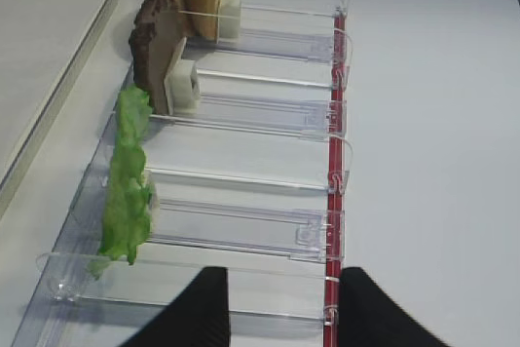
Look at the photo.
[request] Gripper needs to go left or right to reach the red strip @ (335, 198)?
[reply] For the red strip @ (335, 198), it's right.
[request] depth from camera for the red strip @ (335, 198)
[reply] Close to 0.358 meters.
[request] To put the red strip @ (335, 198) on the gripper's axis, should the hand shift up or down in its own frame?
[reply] The gripper should go down.
